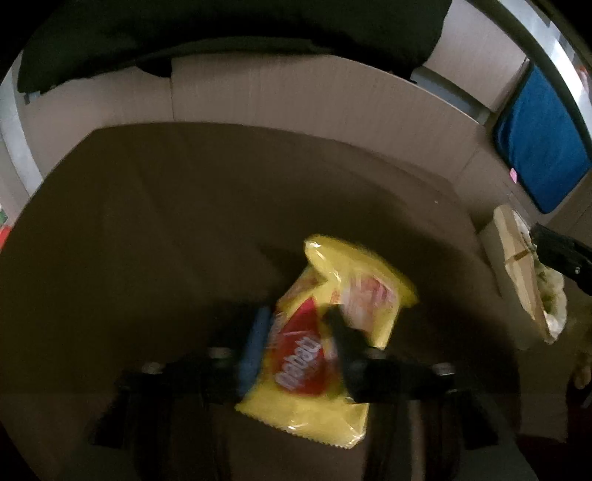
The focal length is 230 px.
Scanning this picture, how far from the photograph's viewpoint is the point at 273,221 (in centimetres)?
16.9

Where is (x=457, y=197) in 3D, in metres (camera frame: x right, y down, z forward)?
(0.240, -0.080, 0.272)

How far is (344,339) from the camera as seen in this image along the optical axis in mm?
89

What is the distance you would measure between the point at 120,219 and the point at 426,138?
0.362m

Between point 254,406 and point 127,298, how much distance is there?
0.326 feet

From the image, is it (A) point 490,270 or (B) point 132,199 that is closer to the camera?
(B) point 132,199

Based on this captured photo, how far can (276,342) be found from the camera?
0.316 feet

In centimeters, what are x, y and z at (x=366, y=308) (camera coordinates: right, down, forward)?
(3.8, 3.2, 11.8)

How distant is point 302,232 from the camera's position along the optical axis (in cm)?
16.8

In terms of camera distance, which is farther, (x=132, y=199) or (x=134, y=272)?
(x=132, y=199)

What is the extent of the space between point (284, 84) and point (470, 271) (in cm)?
29.3

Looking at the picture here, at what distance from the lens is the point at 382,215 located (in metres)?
0.200

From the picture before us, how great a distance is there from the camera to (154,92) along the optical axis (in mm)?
207

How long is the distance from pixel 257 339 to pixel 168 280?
0.247ft

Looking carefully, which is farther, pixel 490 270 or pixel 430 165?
pixel 430 165

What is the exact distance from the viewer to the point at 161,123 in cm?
23.5

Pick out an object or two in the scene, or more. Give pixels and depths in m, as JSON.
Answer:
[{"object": "crumpled yellow snack packet", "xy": [315, 399], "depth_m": 0.087}]

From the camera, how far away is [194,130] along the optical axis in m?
0.230
